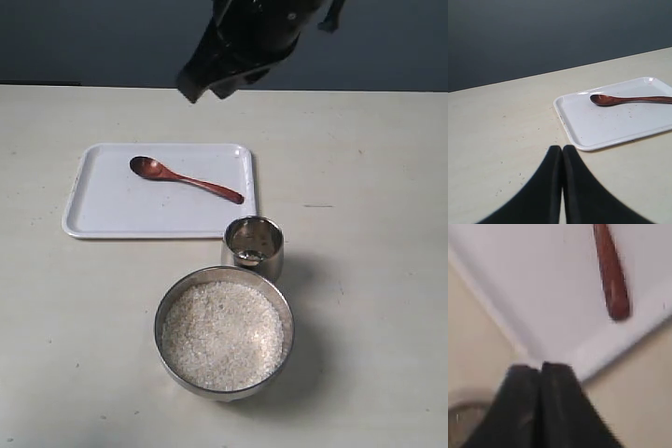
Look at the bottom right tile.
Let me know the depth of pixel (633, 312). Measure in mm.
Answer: 379
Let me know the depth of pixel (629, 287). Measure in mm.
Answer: 380
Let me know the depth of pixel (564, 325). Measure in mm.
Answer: 372
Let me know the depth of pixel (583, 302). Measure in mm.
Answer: 375
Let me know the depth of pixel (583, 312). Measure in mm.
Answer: 374
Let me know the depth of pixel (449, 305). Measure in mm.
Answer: 362
